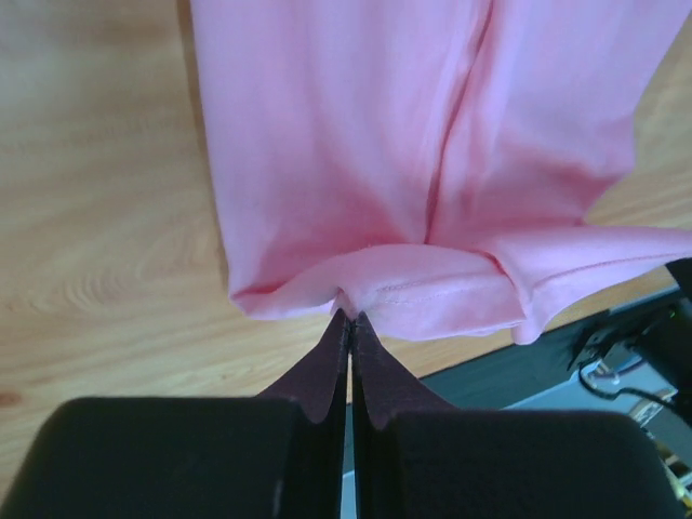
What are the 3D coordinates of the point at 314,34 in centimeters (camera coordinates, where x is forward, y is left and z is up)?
(13.6, 1.3, 7.4)

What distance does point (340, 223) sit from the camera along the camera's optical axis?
0.189 meters

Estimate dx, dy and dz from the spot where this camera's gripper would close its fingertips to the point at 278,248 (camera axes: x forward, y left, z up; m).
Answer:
(0.038, 0.032, 0.027)

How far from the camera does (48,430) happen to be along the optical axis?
0.104 ft

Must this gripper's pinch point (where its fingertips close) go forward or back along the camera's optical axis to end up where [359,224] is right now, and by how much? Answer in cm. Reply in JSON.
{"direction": "forward", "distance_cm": 4.3}

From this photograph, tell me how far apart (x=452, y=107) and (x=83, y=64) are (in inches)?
5.11

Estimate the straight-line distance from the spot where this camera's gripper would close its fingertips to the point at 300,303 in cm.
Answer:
3.6

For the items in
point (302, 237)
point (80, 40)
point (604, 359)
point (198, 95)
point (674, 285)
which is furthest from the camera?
point (604, 359)

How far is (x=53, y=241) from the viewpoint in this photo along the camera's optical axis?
0.152 meters

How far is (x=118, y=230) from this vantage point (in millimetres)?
159

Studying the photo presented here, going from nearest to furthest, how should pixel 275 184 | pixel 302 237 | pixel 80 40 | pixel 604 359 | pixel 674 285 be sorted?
pixel 80 40 < pixel 275 184 < pixel 302 237 < pixel 674 285 < pixel 604 359

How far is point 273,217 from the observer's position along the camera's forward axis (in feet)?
0.579

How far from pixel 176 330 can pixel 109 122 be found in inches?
4.12

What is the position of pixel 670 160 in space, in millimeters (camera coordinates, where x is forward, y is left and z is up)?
(272, -207, 67)

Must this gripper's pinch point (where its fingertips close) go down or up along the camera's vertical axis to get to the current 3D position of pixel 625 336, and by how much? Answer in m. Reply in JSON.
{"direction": "down", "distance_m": 0.057}

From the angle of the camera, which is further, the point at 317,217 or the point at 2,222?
the point at 317,217

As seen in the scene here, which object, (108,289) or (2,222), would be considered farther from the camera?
(108,289)

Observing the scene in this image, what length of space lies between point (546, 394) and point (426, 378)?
0.699 ft

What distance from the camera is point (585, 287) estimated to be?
8.20 inches

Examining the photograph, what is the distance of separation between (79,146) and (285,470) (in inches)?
5.64

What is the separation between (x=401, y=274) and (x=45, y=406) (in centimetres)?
18.5

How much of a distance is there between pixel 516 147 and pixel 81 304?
203mm

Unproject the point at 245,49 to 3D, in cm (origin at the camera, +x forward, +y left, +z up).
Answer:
(13.1, 3.4, 6.7)

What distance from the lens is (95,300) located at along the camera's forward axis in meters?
0.175

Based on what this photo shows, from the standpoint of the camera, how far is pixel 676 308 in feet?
1.376

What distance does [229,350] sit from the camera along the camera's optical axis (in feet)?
0.749

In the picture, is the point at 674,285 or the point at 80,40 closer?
the point at 80,40
